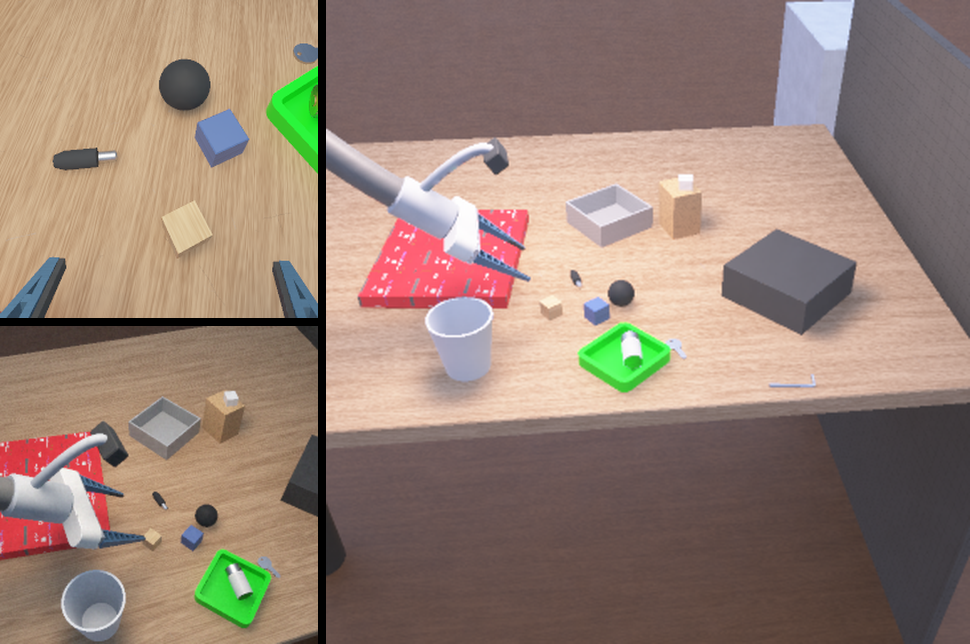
Query: What's the camera depth reading for the key at x=311, y=51? Give it in millimetres. Return JSON.
Result: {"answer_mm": 289}
Query: Determine the distance from the key at x=311, y=51 to the spot at x=49, y=163. Give it in millimetres. Return JSON.
Result: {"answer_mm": 240}
Query: Say the depth of the plug at x=83, y=158. Give it in millimetres. Return JSON.
Result: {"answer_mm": 244}
Query: From the camera, how far is the cube at x=186, y=229? Give it in millimetres. Return JSON.
Result: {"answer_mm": 216}
